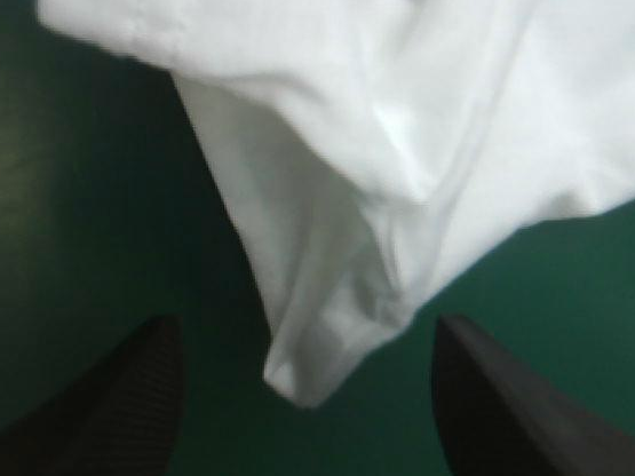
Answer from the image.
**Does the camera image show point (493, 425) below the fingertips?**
yes

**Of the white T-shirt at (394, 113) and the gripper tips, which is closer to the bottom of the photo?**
the gripper tips

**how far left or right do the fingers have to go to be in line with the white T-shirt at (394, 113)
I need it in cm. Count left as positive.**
-1.2

